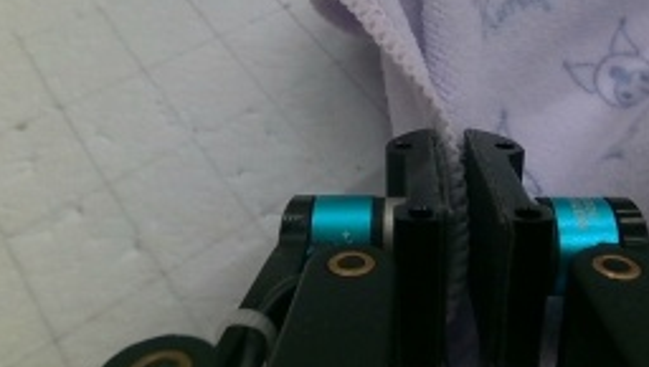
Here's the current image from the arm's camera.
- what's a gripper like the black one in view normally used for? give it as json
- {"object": "gripper", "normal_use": "grasping and holding things"}
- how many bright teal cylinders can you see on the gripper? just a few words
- two teal cylinders
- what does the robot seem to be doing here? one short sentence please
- it seems to be gripping the edge of a piece of light purple fabric.
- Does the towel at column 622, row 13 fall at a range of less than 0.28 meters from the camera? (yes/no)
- yes
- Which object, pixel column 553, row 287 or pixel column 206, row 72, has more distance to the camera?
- Pixel column 206, row 72 is the farther one.
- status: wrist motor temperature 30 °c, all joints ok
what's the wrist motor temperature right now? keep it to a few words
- 30 °c
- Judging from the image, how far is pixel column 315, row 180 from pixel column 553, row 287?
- The distance is about 0.059 meters.
